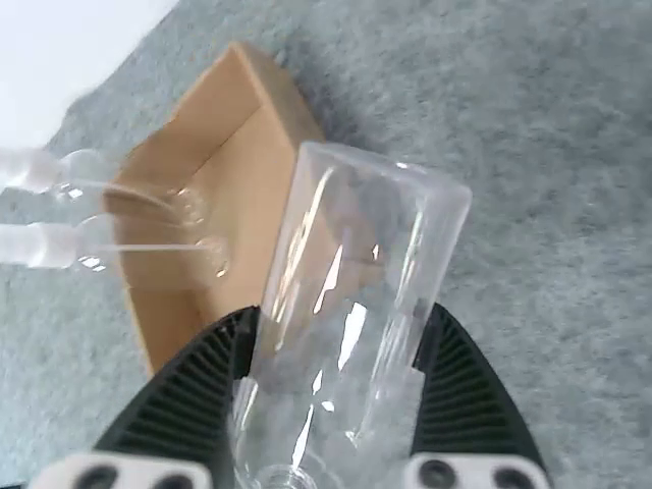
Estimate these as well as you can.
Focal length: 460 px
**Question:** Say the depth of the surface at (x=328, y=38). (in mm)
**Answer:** 324 mm.

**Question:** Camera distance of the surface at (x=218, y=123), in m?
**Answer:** 0.340 m.

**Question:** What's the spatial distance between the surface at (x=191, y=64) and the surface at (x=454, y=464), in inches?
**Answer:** 16.1 in.

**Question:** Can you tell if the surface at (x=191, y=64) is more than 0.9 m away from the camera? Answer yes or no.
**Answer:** No.

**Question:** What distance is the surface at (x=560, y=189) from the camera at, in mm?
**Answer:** 227 mm.

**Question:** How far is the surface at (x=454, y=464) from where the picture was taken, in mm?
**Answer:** 77 mm.

